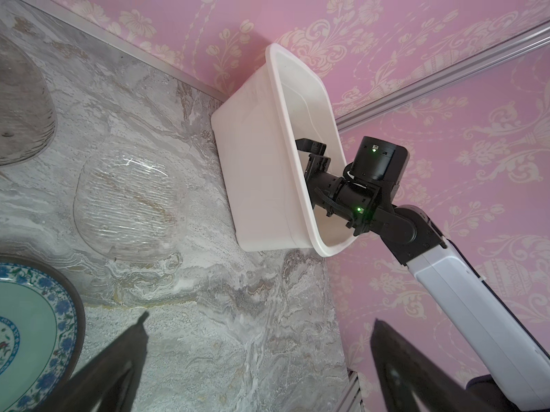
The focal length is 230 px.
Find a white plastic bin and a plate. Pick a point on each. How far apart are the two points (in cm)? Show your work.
White plastic bin: pixel (278, 110), depth ≈ 34.2 cm
Plate: pixel (8, 319), depth ≈ 21.2 cm
Difference across the image ≈ 34.4 cm
Depth difference = 34.2 - 21.2 = 13.0 cm
Distance = √(difference across the image² + depth difference²) = √(34.4² + 13.0²) = 36.8 cm
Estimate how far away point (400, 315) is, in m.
0.654
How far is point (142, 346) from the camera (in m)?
0.093
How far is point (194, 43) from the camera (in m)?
0.412
